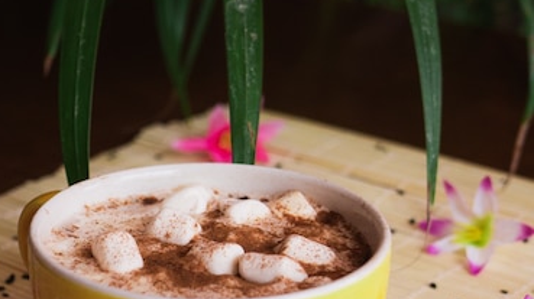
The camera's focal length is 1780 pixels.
What's the span of the hot chocolate at (210, 243) along its longest direction? In metres, please. Roughly is fine.
Answer:
It comes to about 0.10 meters.
From the hot chocolate at (210, 243), how far is the white cup rim at (220, 181)? In metres, please. Roughly is fine.
Answer:
They're about 0.06 meters apart.
